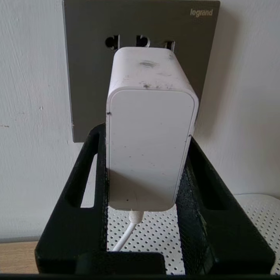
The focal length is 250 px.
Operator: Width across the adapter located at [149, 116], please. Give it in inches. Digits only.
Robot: 1.2
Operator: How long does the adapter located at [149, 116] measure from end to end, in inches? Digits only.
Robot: 2.8
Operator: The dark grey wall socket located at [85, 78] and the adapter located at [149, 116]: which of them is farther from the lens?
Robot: dark grey wall socket
